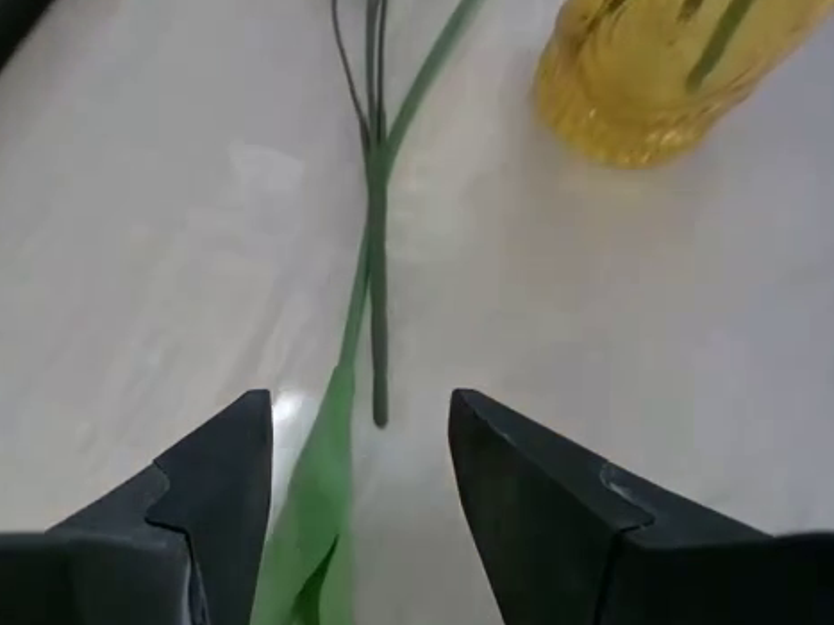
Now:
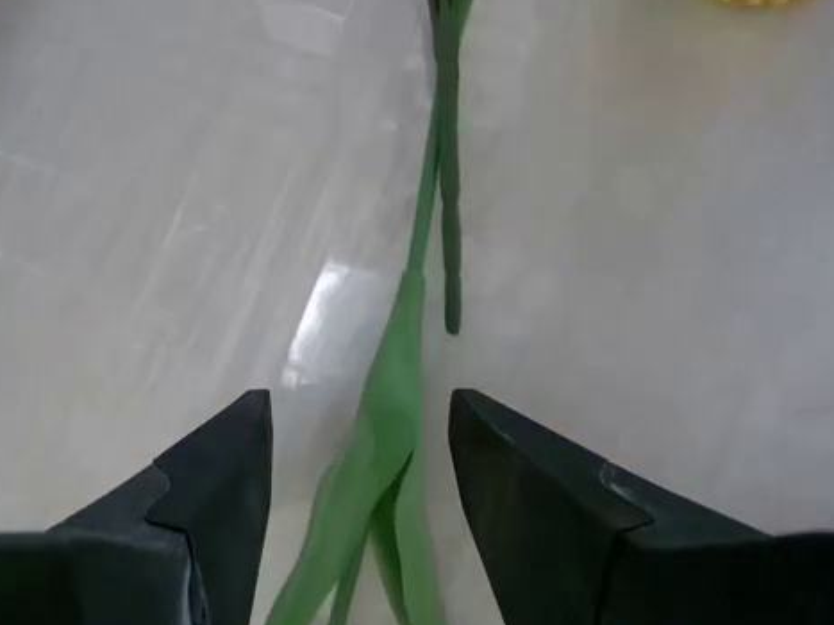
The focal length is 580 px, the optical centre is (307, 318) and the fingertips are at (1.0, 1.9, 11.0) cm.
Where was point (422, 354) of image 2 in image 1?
[351, 444]
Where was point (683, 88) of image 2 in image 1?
[573, 227]
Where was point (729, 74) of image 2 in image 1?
[609, 217]
